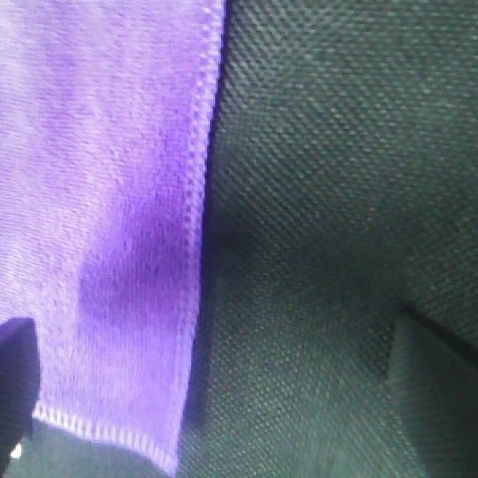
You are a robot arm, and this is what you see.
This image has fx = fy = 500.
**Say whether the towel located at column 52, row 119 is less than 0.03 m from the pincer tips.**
no

